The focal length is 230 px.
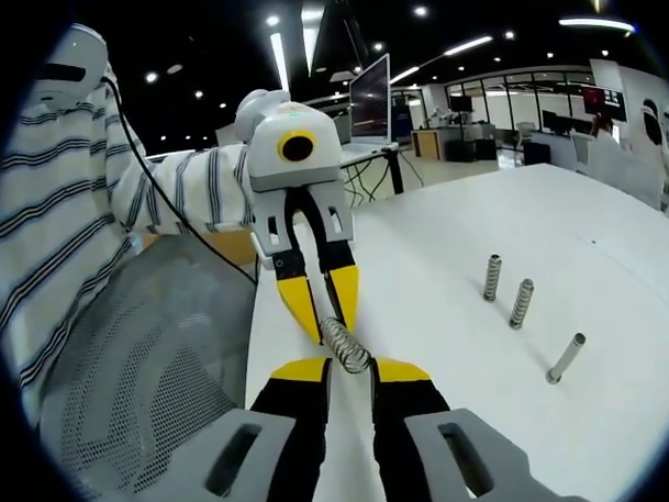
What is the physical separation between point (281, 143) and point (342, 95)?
22.309 ft

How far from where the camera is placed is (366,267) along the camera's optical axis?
1.174 ft

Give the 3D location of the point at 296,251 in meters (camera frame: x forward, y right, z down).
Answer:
(0.167, -0.028, 0.000)

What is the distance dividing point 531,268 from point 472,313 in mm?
131

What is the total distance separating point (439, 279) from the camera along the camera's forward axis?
0.285 meters

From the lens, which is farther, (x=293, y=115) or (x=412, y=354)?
(x=412, y=354)

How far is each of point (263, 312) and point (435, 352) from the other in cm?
24.1

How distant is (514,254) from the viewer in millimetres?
275

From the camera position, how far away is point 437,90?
478.2cm

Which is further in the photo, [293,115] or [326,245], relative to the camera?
[326,245]

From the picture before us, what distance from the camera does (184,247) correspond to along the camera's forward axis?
0.322m

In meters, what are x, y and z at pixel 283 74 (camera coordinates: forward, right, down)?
(3.668, -1.078, -3.617)

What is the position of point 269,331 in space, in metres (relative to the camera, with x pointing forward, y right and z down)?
(0.285, -0.086, 0.105)

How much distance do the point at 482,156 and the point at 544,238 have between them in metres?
4.986

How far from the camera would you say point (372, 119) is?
0.561 m

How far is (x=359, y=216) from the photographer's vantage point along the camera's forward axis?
55.5 cm

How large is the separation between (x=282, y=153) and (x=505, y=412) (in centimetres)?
26.7

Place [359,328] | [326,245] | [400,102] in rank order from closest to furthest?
1. [326,245]
2. [359,328]
3. [400,102]

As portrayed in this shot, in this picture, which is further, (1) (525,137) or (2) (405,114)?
(2) (405,114)

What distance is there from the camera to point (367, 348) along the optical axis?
0.225 metres

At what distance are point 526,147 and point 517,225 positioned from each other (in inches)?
180.41

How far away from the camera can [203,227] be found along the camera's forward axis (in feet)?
0.948

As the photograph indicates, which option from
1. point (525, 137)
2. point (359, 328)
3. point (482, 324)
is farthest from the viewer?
point (525, 137)
